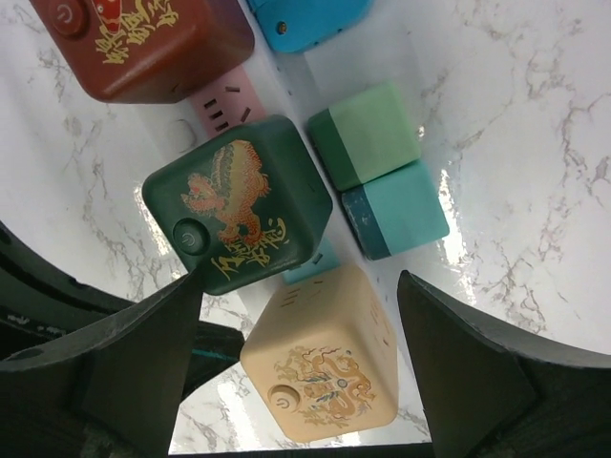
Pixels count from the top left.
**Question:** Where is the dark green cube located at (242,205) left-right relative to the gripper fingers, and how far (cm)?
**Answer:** left 2.0 cm

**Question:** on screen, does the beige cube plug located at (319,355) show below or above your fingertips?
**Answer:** below

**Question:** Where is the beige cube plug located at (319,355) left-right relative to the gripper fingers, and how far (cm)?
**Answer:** right 0.8 cm

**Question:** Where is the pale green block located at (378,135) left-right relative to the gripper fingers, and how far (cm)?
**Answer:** right 3.9 cm

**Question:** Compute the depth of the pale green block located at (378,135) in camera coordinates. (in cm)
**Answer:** 18.1 cm

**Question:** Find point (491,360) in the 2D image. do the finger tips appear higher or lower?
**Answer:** higher

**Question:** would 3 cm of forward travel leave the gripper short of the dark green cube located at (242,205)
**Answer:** no

